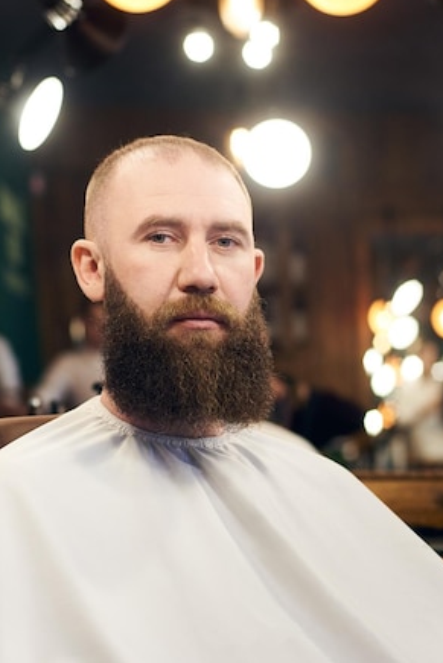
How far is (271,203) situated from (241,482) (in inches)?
262

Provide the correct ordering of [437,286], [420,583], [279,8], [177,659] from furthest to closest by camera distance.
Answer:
1. [437,286]
2. [279,8]
3. [420,583]
4. [177,659]

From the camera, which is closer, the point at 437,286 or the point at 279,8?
the point at 279,8

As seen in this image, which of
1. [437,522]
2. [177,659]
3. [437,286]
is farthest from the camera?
[437,286]

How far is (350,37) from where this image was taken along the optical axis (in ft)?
22.6

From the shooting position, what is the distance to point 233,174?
66.2 inches

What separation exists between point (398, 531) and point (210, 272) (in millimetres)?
495

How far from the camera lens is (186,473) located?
158 cm

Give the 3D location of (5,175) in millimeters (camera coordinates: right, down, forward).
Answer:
(-1443, -1042, 7338)

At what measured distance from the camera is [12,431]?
5.69 ft

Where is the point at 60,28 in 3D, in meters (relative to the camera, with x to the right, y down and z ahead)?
(-0.53, -0.99, 3.59)

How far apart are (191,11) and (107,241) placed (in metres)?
3.07

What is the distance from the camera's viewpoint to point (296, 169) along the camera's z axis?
3332 mm

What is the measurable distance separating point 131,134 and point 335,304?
75.6 inches

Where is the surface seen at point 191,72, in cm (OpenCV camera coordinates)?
(-21, -177, 756)

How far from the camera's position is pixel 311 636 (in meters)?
1.46

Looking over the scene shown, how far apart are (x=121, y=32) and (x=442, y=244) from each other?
5.99m

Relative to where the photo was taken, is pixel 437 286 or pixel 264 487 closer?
pixel 264 487

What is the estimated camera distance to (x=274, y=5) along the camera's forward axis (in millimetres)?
3775

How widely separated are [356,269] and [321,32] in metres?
1.92

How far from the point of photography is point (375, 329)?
8.43 m

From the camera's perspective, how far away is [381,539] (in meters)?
1.65
